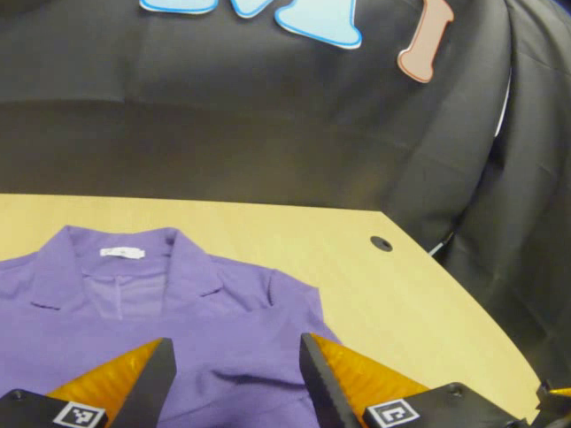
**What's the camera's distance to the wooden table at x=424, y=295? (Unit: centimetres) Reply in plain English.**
The camera is separated from the wooden table at x=424, y=295 by 43.7 cm.

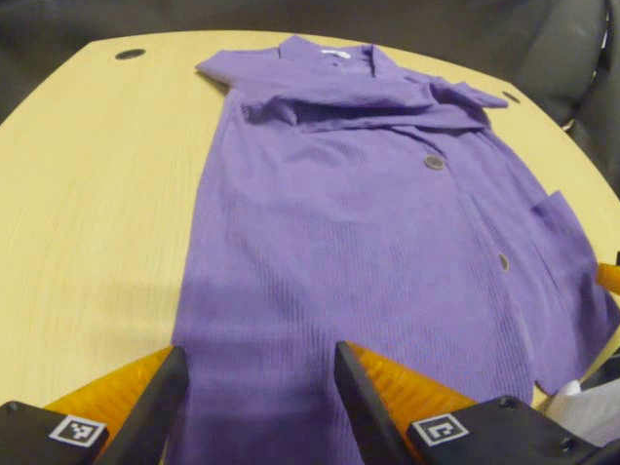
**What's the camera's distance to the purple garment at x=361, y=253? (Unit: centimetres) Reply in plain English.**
The camera is separated from the purple garment at x=361, y=253 by 21.0 cm.

